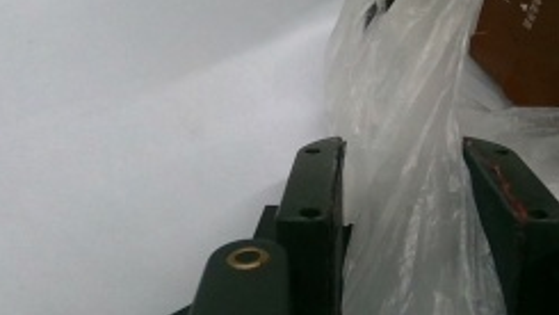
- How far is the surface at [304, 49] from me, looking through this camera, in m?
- I'd say 0.139 m.
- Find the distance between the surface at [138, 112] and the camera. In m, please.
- It's 0.136 m away.
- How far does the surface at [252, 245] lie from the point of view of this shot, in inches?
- Depth: 2.8 in.
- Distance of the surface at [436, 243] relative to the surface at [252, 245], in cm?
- About 3.6 cm.
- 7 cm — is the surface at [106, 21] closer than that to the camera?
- No.
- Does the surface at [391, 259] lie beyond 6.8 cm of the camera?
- Yes.
